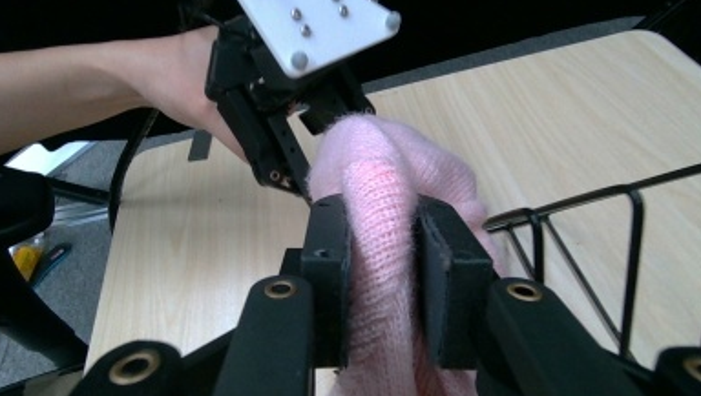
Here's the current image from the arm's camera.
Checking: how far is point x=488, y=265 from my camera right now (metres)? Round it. About 0.07 metres
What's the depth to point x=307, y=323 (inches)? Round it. About 2 inches
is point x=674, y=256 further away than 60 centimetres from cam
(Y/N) N
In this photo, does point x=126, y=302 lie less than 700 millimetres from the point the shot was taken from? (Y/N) Y
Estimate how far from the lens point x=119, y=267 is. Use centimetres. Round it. About 35 centimetres
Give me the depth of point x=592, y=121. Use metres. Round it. About 0.38 metres
